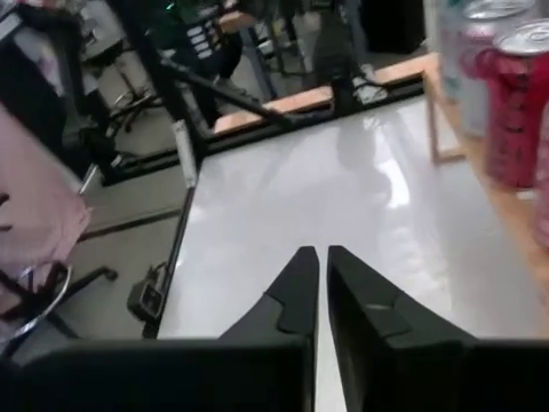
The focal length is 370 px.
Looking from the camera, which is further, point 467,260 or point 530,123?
point 467,260

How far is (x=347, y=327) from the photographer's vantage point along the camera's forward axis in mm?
84

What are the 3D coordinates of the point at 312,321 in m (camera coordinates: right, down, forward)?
(0.007, 0.020, 0.066)

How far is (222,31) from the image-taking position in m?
2.137

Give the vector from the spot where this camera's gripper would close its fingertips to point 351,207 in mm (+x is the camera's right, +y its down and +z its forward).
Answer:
(115, -16, 513)

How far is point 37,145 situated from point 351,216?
2.523 meters

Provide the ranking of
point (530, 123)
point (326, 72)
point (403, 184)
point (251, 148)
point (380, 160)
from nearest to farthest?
1. point (530, 123)
2. point (403, 184)
3. point (380, 160)
4. point (326, 72)
5. point (251, 148)

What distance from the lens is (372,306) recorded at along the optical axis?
0.231ft

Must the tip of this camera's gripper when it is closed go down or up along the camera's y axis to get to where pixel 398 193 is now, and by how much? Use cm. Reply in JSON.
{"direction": "up", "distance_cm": 3.8}

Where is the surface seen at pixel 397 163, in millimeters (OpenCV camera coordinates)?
(221, -77, 665)

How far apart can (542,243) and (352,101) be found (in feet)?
2.028

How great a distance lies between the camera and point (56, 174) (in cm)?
255.7

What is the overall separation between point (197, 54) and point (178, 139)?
5.026 feet

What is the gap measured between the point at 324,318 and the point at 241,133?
1.827 feet

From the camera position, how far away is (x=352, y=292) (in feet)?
0.253

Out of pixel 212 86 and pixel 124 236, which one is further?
pixel 124 236

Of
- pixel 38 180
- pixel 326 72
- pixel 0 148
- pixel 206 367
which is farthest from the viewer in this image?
pixel 38 180

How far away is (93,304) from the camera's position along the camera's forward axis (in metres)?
1.990

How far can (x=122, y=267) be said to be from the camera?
2.144 meters

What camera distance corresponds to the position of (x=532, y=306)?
40.7 cm

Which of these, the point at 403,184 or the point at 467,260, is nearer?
the point at 467,260

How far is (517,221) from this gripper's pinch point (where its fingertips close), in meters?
0.262

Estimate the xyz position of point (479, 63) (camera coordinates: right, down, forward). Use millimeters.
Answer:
(181, -125, 321)

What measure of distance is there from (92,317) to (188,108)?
152.5cm

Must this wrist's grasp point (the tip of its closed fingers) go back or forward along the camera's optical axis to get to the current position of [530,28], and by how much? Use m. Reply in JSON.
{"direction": "forward", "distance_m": 0.157}

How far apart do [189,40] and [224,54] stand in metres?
0.215

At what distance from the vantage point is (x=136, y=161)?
98.0 centimetres
